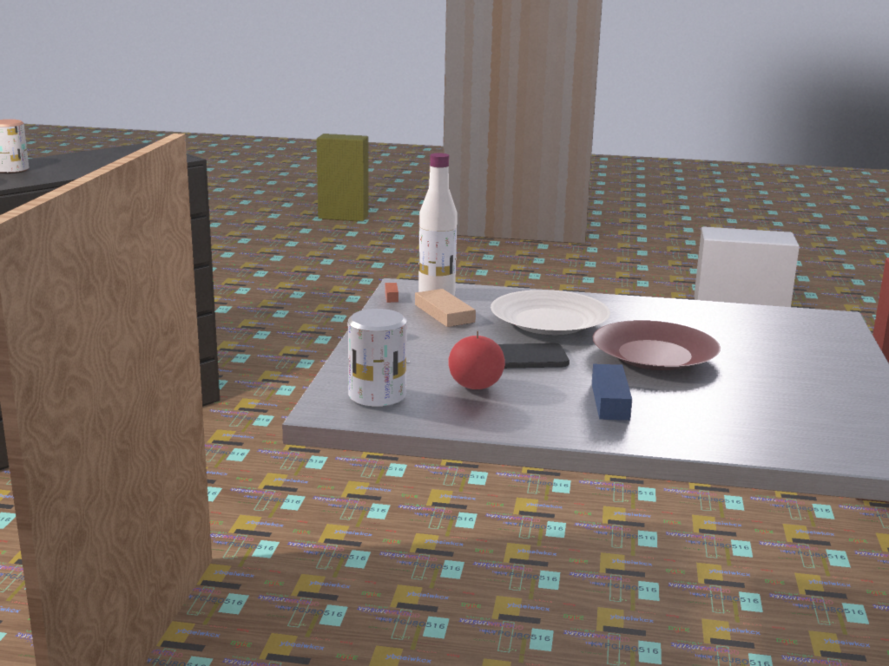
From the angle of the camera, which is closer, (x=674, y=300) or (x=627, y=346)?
(x=627, y=346)

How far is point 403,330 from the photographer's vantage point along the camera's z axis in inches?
54.06

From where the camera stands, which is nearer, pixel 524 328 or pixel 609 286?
pixel 524 328

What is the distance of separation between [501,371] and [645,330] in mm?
308

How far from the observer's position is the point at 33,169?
2.50m

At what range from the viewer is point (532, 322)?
1.69m

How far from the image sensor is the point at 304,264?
397.2cm

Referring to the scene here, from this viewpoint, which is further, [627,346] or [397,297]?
[397,297]

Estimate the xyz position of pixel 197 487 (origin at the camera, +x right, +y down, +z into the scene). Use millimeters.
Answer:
(-462, 290, 2053)

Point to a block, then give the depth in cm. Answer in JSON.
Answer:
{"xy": [611, 392], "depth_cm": 138.1}

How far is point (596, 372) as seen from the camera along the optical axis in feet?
4.72

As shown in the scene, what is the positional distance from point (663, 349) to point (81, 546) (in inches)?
35.21

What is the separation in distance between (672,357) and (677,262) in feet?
8.57

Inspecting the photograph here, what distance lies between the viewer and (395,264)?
399.5 cm

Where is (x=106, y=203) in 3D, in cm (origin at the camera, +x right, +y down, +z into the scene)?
(-49.1, -18.8, 159.4)

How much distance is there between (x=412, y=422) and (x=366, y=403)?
2.81 inches

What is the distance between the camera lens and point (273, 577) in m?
2.12

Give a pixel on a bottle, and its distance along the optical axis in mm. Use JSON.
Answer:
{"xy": [437, 231], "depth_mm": 1745}

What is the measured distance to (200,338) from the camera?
2.75 meters
